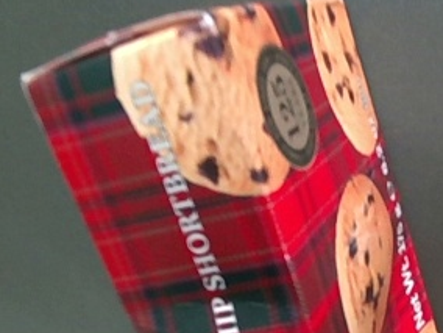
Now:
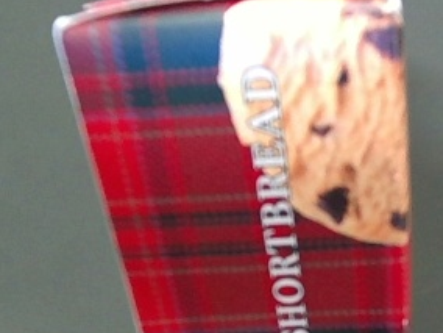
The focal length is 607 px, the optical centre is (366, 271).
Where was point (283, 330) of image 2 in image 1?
moved
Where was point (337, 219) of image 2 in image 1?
moved
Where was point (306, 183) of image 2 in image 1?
moved
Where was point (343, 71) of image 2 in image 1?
moved
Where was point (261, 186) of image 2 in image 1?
moved
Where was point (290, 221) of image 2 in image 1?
moved
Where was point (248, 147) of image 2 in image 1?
moved
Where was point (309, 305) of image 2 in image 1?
moved
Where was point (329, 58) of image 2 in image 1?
moved
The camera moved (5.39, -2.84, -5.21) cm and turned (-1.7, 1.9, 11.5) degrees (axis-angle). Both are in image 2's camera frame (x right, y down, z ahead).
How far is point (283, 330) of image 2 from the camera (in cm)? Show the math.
Same point in image 1: it moved, so can't triangulate
Depth by eye ≈ 9.1 cm
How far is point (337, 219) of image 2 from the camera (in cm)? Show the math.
Same point in image 1: it moved, so can't triangulate
Depth by eye ≈ 8.4 cm
